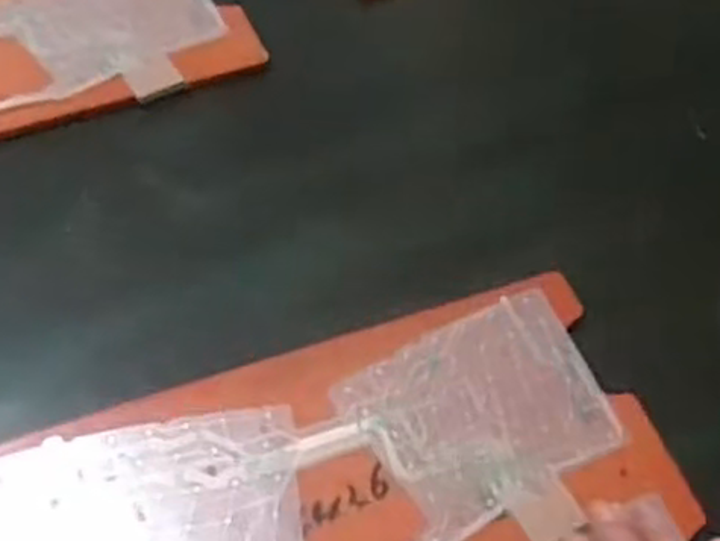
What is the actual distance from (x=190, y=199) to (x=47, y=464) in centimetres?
16.5

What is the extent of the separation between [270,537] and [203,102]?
0.269m

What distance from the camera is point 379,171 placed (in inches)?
23.95

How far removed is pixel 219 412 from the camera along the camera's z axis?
0.513 meters

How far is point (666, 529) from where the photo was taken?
0.491 meters

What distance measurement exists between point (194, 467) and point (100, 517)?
4.7cm

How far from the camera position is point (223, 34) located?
0.654 metres

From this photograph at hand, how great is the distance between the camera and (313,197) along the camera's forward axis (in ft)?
1.960

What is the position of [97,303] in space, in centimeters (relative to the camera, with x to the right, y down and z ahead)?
(-13.7, 1.7, 54.6)

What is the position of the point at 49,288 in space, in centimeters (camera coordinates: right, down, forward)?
(-16.1, 0.9, 54.1)

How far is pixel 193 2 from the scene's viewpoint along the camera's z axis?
66.6cm

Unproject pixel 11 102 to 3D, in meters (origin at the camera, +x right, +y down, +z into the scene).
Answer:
(-0.204, -0.099, 0.608)

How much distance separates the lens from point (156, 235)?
567 mm

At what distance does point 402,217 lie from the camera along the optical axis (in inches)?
23.84

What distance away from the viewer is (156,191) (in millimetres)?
580

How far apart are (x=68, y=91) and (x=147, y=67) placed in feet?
0.161
